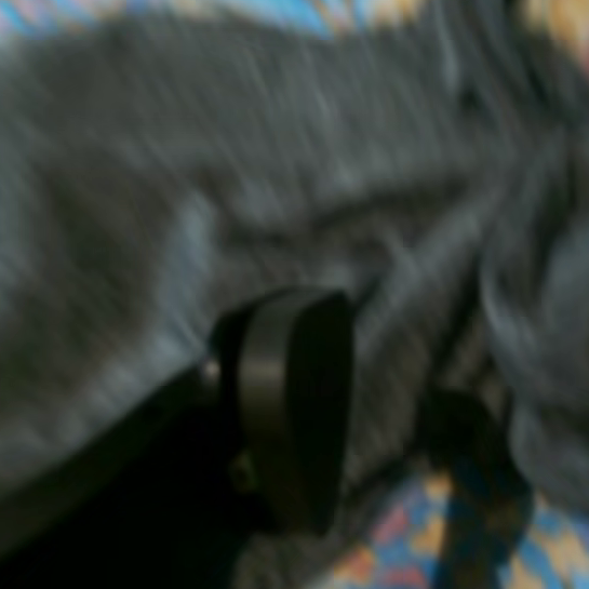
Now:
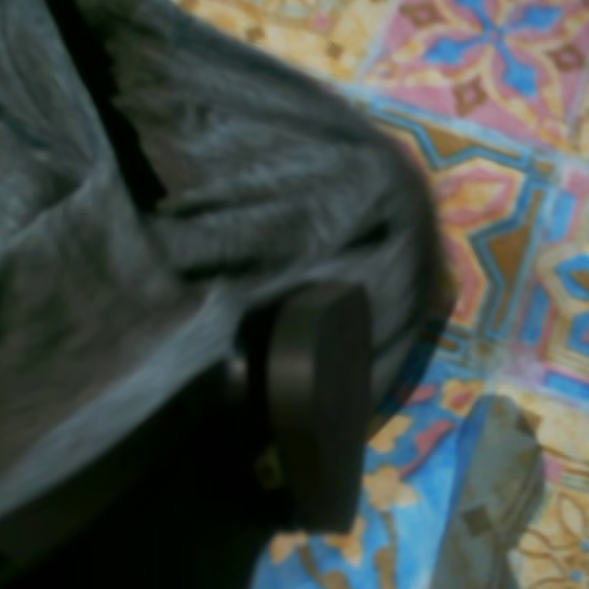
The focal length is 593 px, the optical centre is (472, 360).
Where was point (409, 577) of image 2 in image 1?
out of view
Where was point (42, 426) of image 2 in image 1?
hidden
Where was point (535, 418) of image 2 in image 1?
out of view
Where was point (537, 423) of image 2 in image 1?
out of view
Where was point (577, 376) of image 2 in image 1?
out of view
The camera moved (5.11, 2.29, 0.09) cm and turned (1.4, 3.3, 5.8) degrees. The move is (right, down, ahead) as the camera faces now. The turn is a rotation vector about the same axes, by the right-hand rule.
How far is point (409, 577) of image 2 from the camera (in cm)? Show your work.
Match in image 1: out of view, so can't triangulate
Depth by eye ≈ 17.3 cm
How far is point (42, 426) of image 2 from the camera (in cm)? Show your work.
Match in image 1: hidden, so can't triangulate
Depth by eye ≈ 16.7 cm
